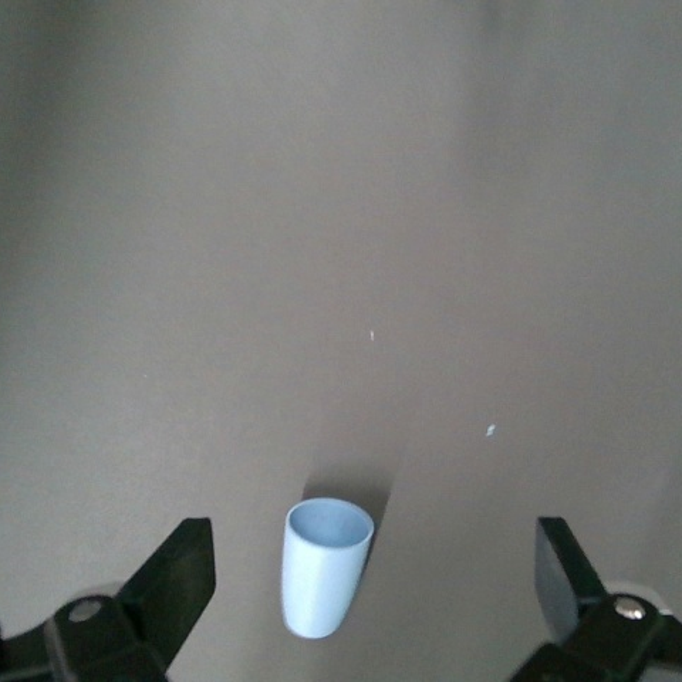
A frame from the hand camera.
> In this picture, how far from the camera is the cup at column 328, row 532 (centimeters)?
51.4cm
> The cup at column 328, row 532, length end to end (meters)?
0.126m
